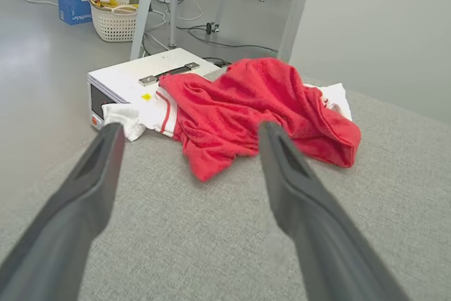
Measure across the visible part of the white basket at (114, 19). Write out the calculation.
True size ≈ 14.2 cm
Edges: (114, 7), (114, 41)
Size in the image = 41 - 7 = 34 px
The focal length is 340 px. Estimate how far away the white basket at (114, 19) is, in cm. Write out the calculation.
Distance = focal length × true size / size in the image = 340 × 14.2 / 34 = 142.0 cm
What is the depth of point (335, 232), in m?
0.065
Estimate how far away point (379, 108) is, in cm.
43.2
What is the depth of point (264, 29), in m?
1.797
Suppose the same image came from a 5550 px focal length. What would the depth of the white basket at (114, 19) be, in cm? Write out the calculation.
Distance = focal length × true size / size in the image = 5550 × 14.2 / 34 = 2317.9 cm
